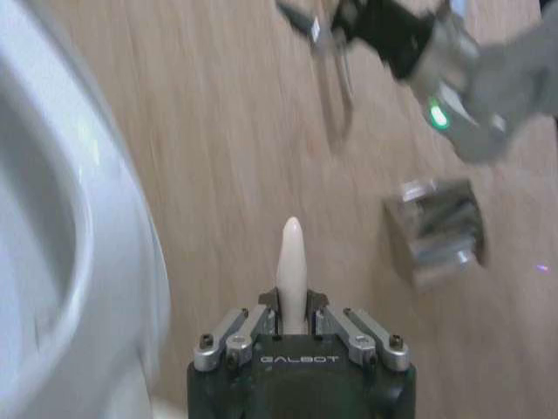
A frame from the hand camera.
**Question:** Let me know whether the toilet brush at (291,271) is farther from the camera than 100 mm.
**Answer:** yes

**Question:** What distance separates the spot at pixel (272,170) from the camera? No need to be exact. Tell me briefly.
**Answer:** About 617 mm from the camera.

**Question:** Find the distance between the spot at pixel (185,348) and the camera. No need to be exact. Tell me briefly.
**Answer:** 641 mm or so.

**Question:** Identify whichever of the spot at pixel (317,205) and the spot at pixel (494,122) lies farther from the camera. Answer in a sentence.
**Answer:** That would be the spot at pixel (317,205).

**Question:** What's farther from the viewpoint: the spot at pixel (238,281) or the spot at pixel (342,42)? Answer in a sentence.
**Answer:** The spot at pixel (238,281) is the farther one.

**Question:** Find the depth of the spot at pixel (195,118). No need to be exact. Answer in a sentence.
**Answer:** It's roughly 621 mm from the lens.

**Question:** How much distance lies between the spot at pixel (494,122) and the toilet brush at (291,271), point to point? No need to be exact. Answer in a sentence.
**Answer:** It comes to 300 mm.

